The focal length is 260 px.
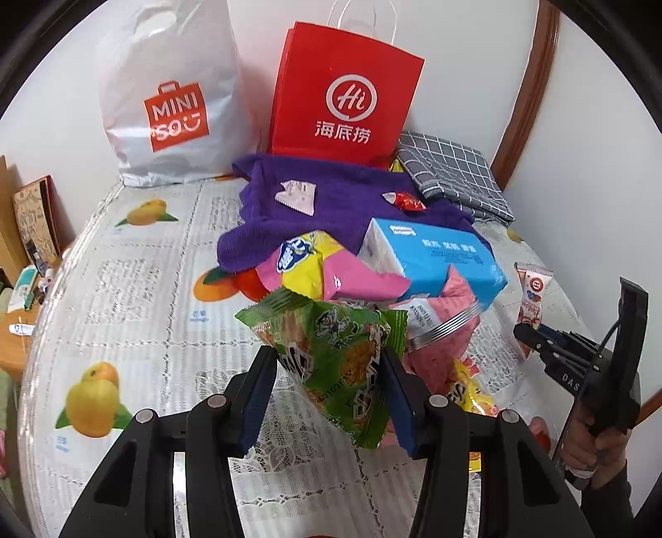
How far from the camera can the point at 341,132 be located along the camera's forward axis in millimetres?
368

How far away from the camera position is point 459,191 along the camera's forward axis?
416 mm

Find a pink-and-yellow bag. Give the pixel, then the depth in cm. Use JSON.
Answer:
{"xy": [315, 269], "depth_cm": 17.5}

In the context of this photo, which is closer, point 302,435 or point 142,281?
point 302,435

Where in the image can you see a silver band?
(440, 330)

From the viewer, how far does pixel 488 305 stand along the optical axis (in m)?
0.27

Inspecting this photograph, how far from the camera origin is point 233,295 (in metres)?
0.21

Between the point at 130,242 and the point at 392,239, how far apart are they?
0.28 m

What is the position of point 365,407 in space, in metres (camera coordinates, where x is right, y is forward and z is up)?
(0.018, 0.105, -0.054)

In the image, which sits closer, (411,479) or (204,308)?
(411,479)

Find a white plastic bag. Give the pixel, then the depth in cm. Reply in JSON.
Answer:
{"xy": [174, 104], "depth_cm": 23.2}

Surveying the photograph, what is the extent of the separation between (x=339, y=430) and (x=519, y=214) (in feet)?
2.68

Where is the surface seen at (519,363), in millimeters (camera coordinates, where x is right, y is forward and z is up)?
(226, 224, -89)

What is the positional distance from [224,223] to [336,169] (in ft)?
0.73

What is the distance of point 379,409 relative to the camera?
10.6 centimetres

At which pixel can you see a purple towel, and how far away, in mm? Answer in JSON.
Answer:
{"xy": [343, 199], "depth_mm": 371}

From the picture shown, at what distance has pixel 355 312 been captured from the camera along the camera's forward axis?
0.10 m

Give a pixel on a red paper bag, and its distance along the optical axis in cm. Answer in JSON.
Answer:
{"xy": [343, 95], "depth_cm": 31.5}

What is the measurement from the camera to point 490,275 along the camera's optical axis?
0.750 feet

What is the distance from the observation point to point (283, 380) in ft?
0.57

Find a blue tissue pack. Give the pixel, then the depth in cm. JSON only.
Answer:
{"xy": [433, 256], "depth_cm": 21.7}

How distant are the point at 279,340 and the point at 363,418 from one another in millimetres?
52

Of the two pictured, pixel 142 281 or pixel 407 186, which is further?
pixel 407 186
